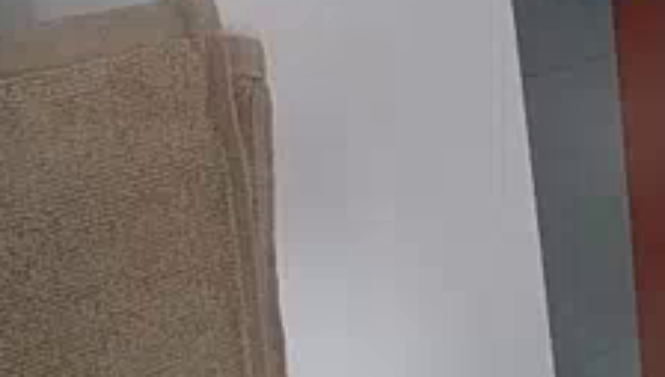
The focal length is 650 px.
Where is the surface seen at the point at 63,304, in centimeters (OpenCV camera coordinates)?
(-9.3, 4.1, 21.5)

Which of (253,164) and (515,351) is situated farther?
(515,351)

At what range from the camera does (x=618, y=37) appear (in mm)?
1948

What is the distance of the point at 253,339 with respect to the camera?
10.59 inches

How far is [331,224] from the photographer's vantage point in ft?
0.94

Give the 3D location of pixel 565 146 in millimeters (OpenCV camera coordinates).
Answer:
(606, -116, 1837)

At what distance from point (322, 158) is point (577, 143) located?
172.6 cm

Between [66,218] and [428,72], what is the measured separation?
0.596 ft

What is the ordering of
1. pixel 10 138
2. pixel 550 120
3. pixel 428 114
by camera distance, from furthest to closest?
pixel 550 120 → pixel 428 114 → pixel 10 138

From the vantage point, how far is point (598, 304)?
2.01m

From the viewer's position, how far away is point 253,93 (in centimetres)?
25.2

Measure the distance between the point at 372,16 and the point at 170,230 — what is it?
13.1cm

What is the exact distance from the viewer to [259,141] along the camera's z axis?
258 mm

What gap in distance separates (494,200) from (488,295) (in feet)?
0.16

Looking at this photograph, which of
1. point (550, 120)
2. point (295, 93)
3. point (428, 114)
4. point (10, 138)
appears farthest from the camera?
point (550, 120)

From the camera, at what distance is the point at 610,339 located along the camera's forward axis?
6.791 feet

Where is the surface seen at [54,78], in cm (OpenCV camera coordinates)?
(-9.3, -3.6, 20.1)

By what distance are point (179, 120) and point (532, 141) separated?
1.62 metres

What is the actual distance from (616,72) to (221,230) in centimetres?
193.0

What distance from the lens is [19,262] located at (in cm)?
20.3

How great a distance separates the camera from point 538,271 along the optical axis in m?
0.38

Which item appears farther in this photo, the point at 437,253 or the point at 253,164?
the point at 437,253

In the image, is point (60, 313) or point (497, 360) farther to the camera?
point (497, 360)
